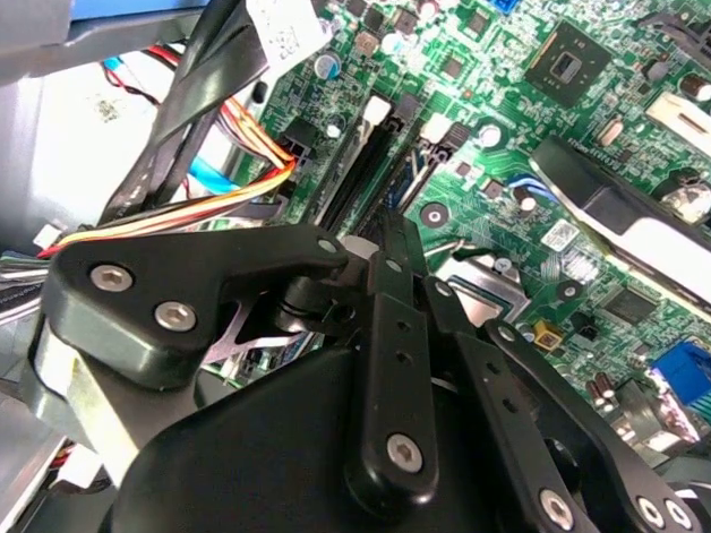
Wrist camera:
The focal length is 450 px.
**Give me the depth of the surface at (551, 113).**
164 mm

**Give me the depth of the surface at (17, 91).**
186 mm

**Give me the depth of the surface at (416, 421).**
72 mm

**Give me the depth of the surface at (281, 43).**
90 mm

**Give me the depth of the surface at (282, 56).**
90 mm

**Give me the depth of the surface at (489, 143).**
170 mm

**What depth would a depth sensor at the camera report for the surface at (628, 271)?**
115 mm

